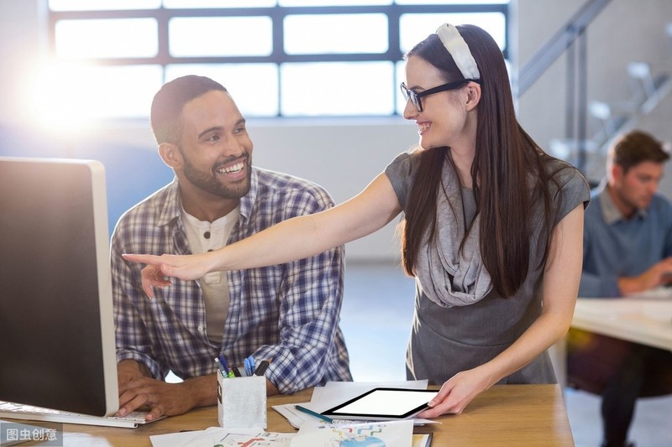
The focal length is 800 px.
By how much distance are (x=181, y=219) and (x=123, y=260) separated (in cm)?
17

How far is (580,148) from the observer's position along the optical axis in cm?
672

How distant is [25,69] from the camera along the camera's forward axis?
25.6ft

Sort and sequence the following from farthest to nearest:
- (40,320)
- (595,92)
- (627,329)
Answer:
(595,92), (627,329), (40,320)

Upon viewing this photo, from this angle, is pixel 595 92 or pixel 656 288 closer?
pixel 656 288

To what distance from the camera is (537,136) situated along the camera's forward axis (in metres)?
7.47

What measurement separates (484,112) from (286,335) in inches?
24.3

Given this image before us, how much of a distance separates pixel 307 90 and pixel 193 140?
6122 mm

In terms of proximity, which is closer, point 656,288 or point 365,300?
point 656,288

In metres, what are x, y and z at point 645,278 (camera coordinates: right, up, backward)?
(1.14, -0.20, -2.95)

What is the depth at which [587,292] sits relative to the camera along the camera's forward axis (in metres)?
2.95

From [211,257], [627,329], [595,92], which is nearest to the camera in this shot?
[211,257]

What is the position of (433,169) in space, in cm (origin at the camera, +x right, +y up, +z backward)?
(21, 11, -171)

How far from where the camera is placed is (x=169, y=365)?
189 centimetres

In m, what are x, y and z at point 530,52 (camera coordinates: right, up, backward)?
(1.81, 1.60, -7.45)

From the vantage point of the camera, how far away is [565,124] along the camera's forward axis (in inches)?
287

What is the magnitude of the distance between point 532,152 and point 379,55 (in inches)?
247

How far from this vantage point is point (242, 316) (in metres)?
1.81

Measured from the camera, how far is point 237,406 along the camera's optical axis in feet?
4.38

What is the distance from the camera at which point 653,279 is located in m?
2.94

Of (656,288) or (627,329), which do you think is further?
(656,288)

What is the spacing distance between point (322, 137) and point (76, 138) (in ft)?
14.7

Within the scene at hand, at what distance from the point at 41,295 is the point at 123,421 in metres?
0.37
